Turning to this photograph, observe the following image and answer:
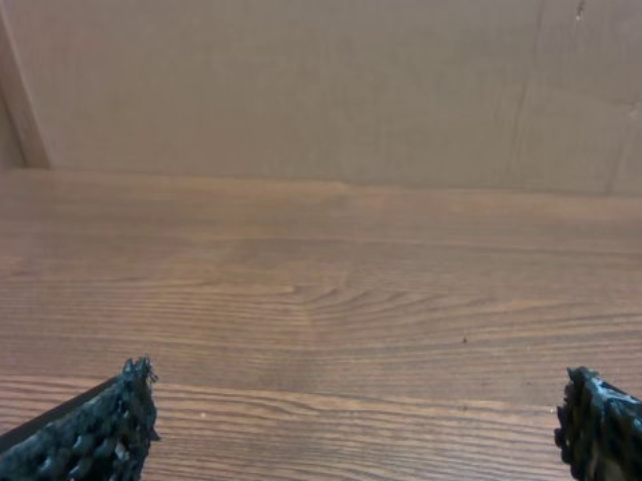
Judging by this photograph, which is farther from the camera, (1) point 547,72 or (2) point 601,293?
(1) point 547,72

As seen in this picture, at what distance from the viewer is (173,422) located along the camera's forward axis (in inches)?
11.39

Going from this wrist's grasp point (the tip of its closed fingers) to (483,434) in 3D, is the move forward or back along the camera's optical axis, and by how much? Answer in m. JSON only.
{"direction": "forward", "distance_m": 0.171}

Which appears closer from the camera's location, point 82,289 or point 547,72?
point 82,289

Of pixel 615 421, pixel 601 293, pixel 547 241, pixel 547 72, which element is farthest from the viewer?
pixel 547 72

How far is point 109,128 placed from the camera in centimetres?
64.6

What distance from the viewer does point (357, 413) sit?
286 millimetres

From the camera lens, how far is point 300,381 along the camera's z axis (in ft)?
1.03

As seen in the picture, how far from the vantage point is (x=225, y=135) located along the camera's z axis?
24.53 inches

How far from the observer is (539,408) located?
280 millimetres

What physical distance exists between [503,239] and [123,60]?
0.54 metres

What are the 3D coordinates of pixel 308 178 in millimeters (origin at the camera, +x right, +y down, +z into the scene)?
(-17, -90, 634)

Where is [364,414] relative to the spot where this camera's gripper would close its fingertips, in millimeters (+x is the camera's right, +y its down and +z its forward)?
(21, 81, 190)

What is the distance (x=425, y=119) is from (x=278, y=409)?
423mm

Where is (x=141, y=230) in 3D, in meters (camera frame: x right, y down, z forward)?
(-0.203, -0.011, 0.517)

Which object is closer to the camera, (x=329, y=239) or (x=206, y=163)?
(x=329, y=239)

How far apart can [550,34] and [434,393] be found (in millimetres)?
455

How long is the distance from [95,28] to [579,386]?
26.52 inches

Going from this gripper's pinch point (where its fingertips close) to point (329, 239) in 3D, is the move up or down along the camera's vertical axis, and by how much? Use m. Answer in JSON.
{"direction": "up", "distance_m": 0.035}

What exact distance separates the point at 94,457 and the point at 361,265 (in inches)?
14.44

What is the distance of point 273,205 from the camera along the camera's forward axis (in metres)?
0.57

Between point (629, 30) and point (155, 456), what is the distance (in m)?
0.64

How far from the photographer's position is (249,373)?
32.2 cm

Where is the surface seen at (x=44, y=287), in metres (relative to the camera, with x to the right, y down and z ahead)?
(-0.253, 0.044, 0.424)

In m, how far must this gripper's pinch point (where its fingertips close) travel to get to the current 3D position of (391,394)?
0.22

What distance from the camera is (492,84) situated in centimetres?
53.5

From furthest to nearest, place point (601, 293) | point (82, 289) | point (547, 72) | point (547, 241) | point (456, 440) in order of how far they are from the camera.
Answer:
point (547, 72), point (547, 241), point (82, 289), point (601, 293), point (456, 440)
